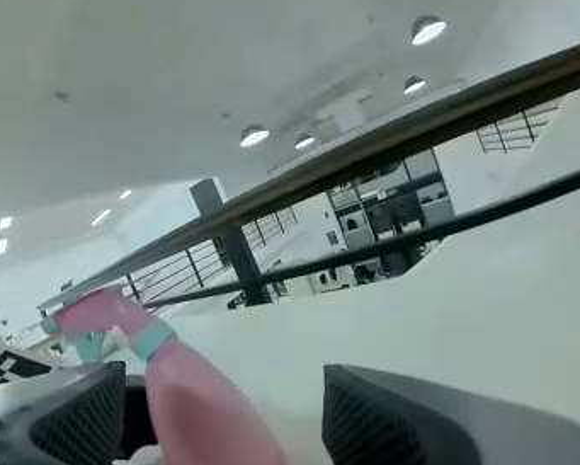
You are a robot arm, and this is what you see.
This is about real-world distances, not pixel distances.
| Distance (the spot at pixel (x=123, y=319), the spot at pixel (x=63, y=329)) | 46 millimetres |
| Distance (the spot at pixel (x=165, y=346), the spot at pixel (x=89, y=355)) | 60 millimetres |
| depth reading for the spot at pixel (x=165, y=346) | 148 millimetres |
